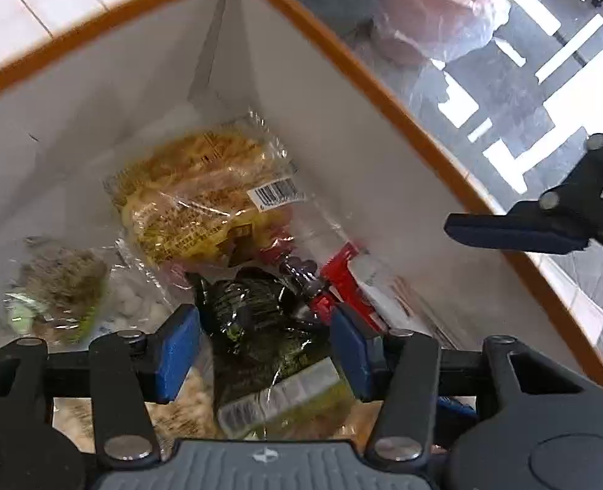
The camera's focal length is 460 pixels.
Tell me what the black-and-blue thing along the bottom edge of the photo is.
It is a gripper with black fingers and blue pads.

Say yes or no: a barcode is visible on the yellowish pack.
Yes, there is a barcode on the yellowish pack.

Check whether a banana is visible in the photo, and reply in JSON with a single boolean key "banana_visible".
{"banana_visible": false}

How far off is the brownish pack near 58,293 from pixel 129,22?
about 12.8 cm

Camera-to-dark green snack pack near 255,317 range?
about 21.8 cm

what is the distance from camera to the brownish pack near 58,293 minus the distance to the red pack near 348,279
about -3.9 cm

